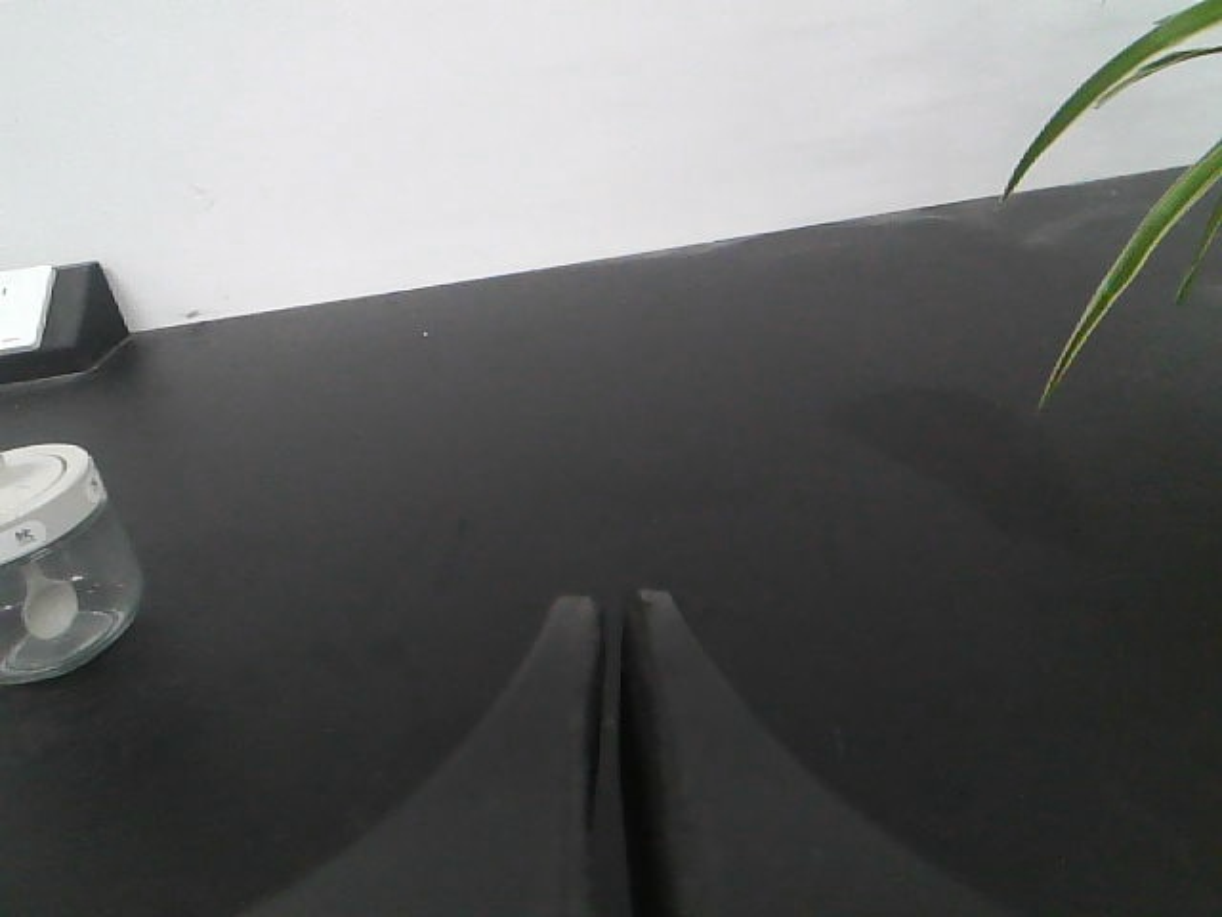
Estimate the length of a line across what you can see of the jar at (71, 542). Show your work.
Actual size ≈ 9.6 cm
Endpoints: (71, 446), (71, 669)
Size in the image = 669 − 446 = 223 px
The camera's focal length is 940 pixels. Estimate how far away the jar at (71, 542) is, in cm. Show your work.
Distance from the camera = focal length × actual size / size in the image = 940 × 9.6 / 223 = 40.5 cm
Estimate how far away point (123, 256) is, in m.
0.819
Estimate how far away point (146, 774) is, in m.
0.349
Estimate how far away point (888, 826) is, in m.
0.287
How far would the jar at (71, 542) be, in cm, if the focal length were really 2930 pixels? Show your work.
Distance from the camera = focal length × actual size / size in the image = 2930 × 9.6 / 223 = 126.1 cm
